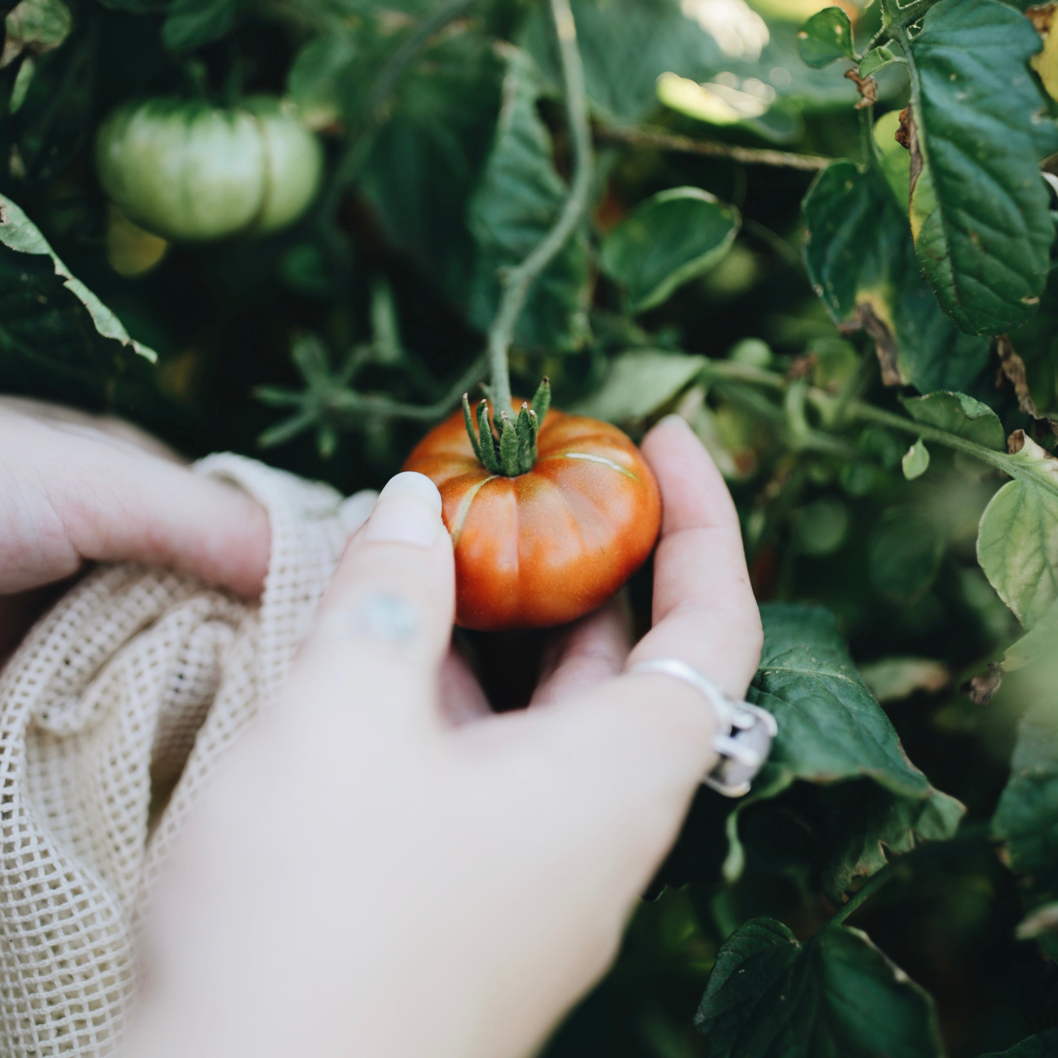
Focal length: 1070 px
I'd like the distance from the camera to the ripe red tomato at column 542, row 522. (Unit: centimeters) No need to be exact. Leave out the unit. 22
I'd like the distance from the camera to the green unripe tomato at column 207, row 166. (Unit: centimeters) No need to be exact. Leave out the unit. 30
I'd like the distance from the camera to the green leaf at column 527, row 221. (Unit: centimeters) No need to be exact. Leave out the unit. 32
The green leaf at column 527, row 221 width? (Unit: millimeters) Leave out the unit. 33
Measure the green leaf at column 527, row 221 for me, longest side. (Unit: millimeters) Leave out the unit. 89
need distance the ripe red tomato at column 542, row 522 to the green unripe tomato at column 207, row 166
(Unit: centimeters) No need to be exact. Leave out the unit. 15
